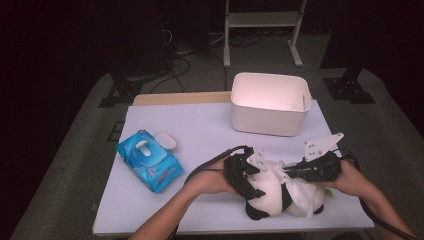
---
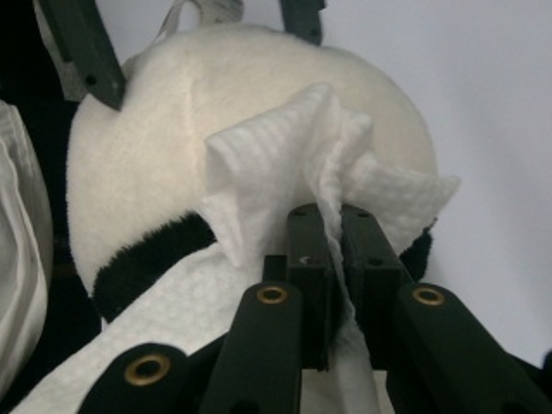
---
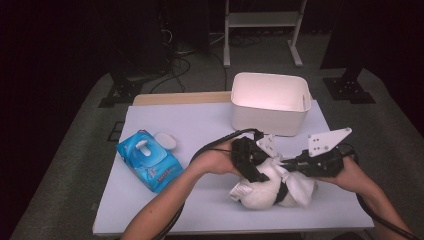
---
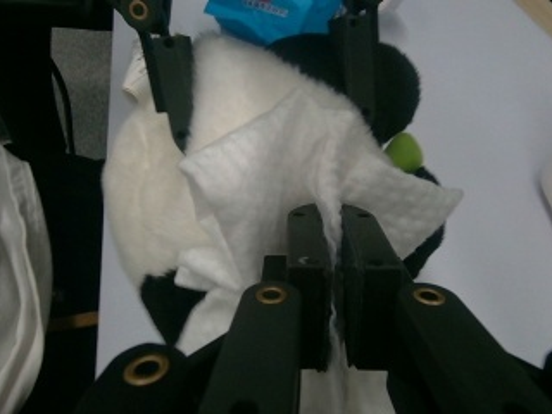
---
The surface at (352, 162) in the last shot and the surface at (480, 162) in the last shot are 265mm apart.
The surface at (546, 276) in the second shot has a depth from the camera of 207mm.
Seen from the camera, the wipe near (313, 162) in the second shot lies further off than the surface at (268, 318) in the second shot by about 41mm.
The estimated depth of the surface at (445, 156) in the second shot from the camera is 248mm.
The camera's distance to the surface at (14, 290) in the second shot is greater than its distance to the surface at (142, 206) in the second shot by 145mm.
